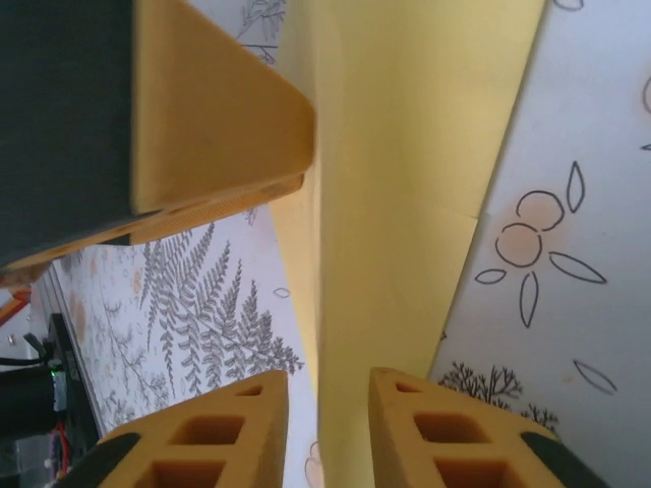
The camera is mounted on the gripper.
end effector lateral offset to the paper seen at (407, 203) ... 20 millimetres to the right
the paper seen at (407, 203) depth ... 100 millimetres
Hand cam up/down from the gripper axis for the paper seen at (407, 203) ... Up
